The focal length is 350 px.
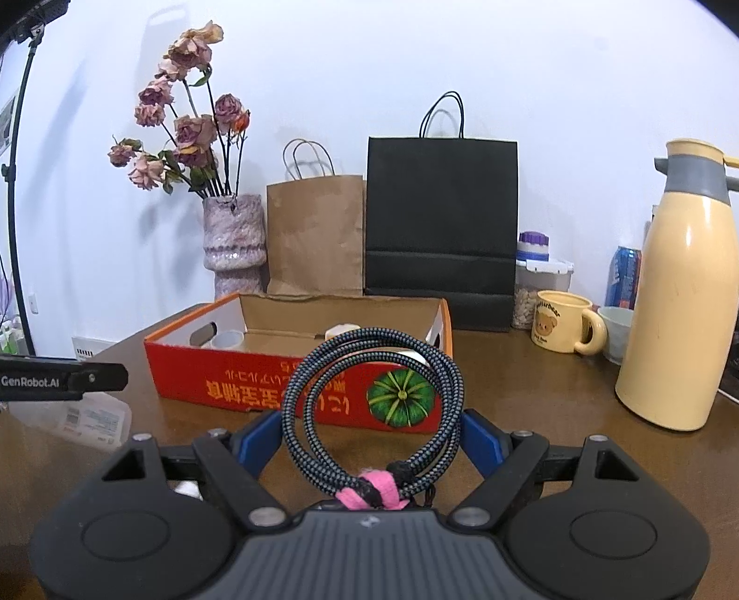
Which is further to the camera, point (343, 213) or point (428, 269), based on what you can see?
point (343, 213)

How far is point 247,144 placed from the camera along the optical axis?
692 millimetres

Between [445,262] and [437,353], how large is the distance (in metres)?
0.43

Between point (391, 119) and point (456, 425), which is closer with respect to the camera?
point (456, 425)

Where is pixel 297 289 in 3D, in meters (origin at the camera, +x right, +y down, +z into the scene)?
(-0.142, -0.023, 0.673)

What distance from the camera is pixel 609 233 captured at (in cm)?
58.9

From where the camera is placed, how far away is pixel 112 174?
0.78 metres

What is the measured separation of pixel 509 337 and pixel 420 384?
32.3 cm

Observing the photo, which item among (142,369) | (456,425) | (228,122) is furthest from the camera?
(228,122)

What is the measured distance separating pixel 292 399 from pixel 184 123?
0.56 m

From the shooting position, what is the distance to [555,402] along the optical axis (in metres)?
0.34

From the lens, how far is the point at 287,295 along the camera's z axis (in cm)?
53.1

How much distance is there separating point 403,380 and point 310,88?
2.124ft

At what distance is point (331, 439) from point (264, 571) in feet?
0.87

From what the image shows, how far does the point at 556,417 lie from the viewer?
307 mm

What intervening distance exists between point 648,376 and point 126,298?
1.20 m

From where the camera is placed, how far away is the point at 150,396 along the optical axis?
13.64 inches

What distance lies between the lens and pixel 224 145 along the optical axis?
0.55 m

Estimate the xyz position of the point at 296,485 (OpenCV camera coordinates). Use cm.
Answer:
(-5.6, 13.8, 23.1)

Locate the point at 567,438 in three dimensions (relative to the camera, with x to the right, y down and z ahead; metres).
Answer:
(0.189, 0.127, 0.272)

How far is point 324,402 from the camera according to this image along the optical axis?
0.30m

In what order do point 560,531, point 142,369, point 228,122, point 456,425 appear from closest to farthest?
point 560,531 < point 456,425 < point 142,369 < point 228,122

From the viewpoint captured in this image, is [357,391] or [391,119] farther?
[391,119]
